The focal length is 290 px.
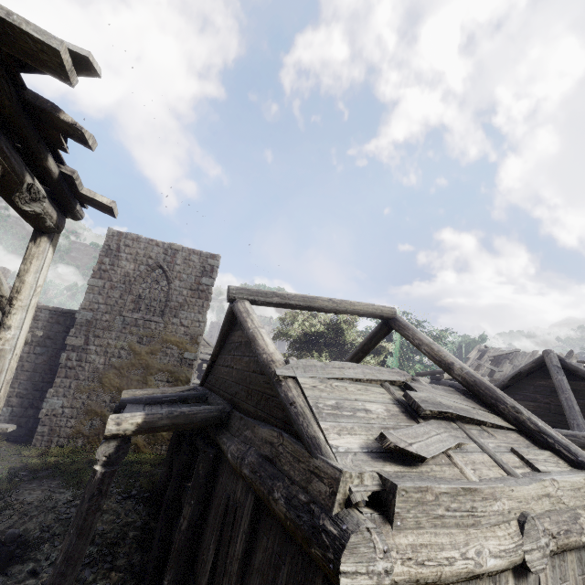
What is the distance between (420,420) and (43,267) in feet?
23.9

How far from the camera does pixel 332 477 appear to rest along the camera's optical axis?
299 centimetres

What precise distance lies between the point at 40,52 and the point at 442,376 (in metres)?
25.7

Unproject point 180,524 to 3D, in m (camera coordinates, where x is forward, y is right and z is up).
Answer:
(5.92, -2.27, -4.69)

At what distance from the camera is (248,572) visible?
12.2 feet

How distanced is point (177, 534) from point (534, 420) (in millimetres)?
7192

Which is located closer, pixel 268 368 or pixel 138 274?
pixel 268 368

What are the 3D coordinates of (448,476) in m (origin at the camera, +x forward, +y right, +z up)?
(3.53, 1.88, -2.22)

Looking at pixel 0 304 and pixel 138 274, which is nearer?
pixel 0 304

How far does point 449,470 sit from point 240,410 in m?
3.89

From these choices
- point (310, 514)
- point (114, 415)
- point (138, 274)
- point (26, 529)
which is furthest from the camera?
point (138, 274)

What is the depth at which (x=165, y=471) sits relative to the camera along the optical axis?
977cm

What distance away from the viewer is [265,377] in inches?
202

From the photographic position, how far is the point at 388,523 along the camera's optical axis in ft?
9.31

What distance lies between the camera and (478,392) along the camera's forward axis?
6.23m

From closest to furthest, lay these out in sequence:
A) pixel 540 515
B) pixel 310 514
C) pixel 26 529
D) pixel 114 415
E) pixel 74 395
pixel 310 514
pixel 540 515
pixel 114 415
pixel 26 529
pixel 74 395

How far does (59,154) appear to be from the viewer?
15.6 feet

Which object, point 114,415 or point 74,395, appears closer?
point 114,415

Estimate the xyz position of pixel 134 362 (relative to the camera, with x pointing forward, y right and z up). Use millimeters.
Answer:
(14695, -7922, -3513)

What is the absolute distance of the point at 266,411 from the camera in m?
4.88

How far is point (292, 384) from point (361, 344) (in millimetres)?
5989

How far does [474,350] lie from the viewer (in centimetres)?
2659

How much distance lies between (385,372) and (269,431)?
2.43 m
